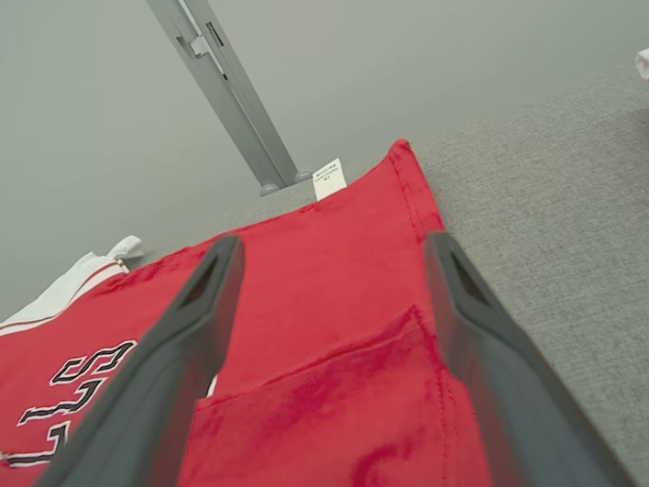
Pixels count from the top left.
Now determine: the surface at (568, 289) or the surface at (316, 326), which is farther from the camera? -> surface at (316, 326)
I need to know which is nearer the camera, the surface at (25, 215) or the surface at (637, 110). -> surface at (637, 110)
What's the distance to the surface at (49, 337) from the camera position (cm)? Just the number. -> 36.6
Check: the surface at (583, 264) nearer than 36cm to camera? Return a boolean. -> true
